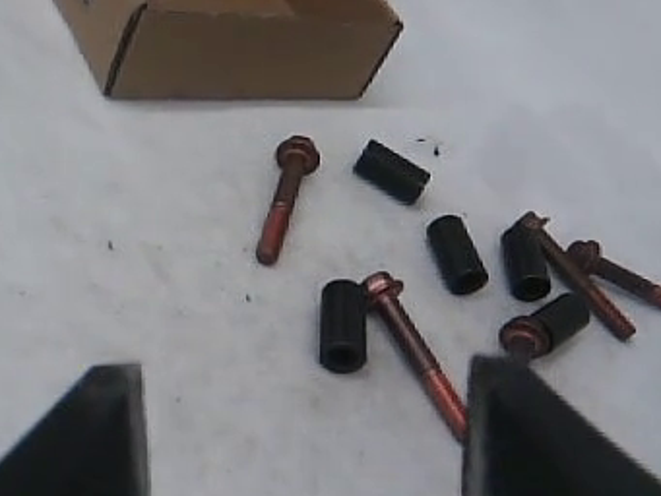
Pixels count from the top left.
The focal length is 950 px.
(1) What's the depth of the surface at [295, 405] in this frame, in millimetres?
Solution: 337 mm
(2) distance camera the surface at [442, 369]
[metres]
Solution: 0.382 m
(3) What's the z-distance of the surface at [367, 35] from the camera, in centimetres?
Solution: 45.3 cm
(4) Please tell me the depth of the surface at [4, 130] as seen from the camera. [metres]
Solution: 0.363 m
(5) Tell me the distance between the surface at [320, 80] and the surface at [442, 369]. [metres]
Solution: 0.160 m
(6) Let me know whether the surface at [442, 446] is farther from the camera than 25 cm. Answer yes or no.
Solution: Yes
